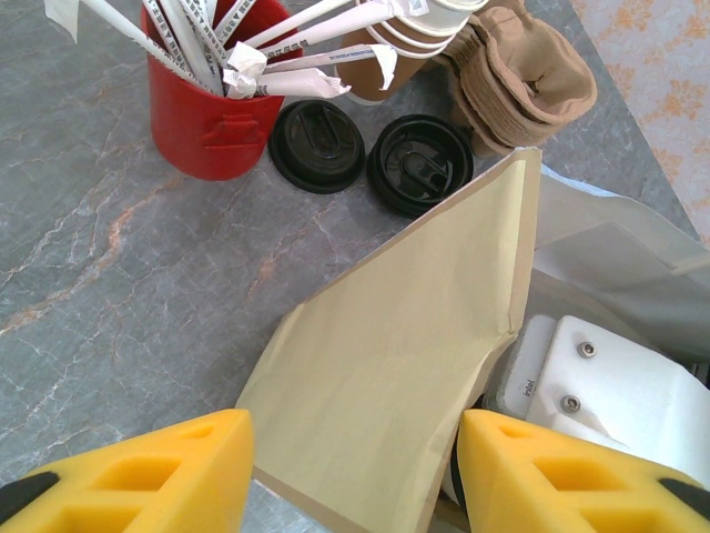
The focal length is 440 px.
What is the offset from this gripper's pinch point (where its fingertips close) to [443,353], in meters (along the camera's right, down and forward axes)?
(0.021, -0.014, 0.011)

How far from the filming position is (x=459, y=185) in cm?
38.9

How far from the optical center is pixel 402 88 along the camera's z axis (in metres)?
0.453

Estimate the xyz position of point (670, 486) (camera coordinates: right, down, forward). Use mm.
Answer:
(45, 31, 61)

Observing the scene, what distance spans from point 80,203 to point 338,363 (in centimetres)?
25.8

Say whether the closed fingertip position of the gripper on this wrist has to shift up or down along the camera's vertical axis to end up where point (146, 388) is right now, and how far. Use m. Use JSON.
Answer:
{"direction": "down", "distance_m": 0.049}

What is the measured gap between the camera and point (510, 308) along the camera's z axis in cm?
9.4

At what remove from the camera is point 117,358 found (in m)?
0.300

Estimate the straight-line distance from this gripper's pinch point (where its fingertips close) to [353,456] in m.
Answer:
0.025

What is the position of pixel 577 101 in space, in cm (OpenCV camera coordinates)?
(20.5, -14.9, 39.0)

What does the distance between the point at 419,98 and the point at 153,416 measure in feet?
1.265

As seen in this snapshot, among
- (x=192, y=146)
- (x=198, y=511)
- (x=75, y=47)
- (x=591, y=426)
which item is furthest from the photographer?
(x=75, y=47)

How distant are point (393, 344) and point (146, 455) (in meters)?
0.076

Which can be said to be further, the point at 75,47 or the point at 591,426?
the point at 75,47

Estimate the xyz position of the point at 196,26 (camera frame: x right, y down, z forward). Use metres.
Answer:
(-0.094, -0.149, 0.267)

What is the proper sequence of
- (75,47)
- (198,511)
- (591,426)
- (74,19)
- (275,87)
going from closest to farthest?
1. (198,511)
2. (591,426)
3. (74,19)
4. (275,87)
5. (75,47)

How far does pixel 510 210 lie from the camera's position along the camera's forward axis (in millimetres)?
108

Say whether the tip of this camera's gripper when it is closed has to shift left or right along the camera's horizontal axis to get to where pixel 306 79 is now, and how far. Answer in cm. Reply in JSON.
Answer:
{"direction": "left", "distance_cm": 2.1}

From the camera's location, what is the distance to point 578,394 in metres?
0.141

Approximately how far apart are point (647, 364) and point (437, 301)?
8.4 cm

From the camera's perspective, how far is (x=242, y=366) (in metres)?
0.329

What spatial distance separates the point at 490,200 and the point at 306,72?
12.6cm

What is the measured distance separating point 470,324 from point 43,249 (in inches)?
12.30

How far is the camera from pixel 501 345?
0.092m

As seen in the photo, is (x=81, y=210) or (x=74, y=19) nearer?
(x=74, y=19)

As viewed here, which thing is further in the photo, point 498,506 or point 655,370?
point 655,370

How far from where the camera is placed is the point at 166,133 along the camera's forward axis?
1.020 ft
